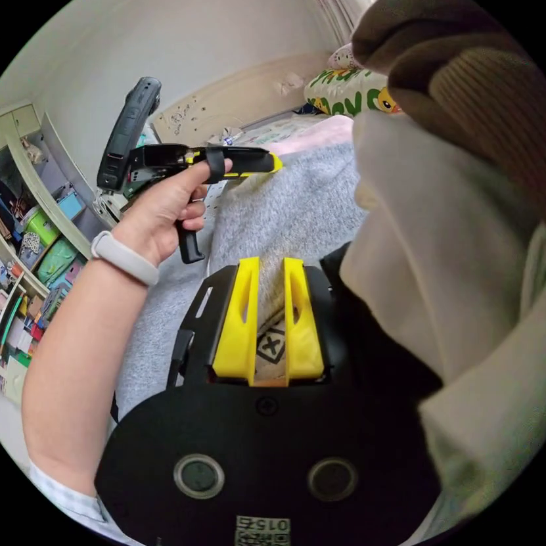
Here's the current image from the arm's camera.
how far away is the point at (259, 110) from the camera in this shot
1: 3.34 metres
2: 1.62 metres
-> 2
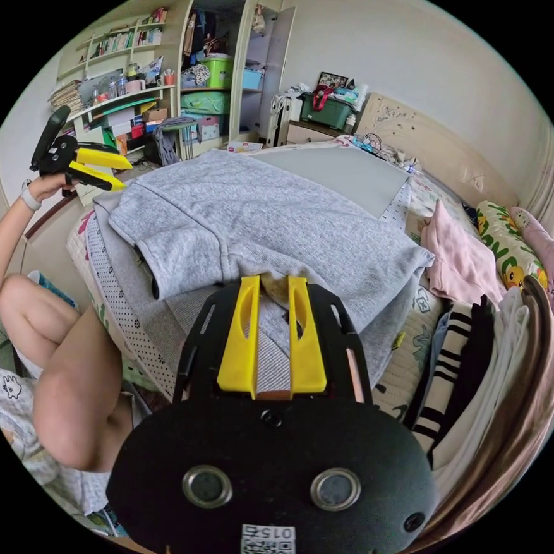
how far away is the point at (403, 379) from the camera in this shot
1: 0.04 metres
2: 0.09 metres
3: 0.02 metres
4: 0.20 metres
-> 4
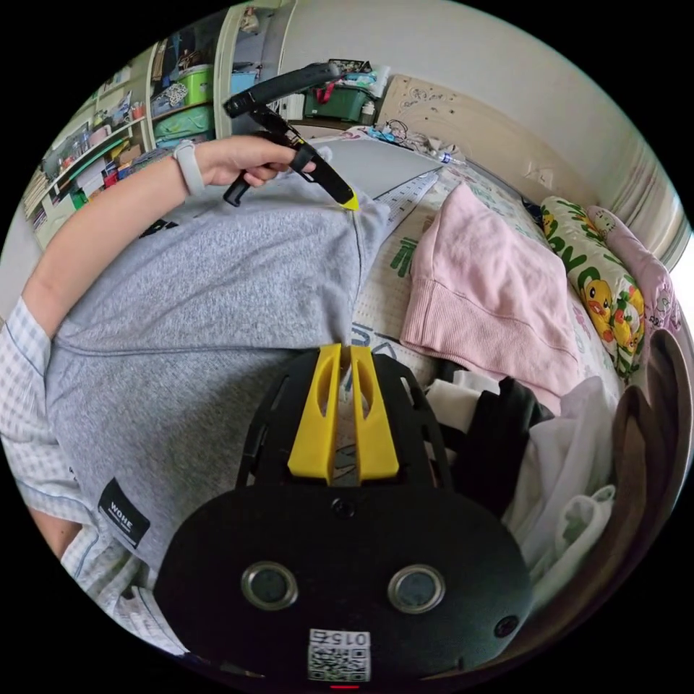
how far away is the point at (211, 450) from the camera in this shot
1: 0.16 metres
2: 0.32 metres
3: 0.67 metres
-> 1
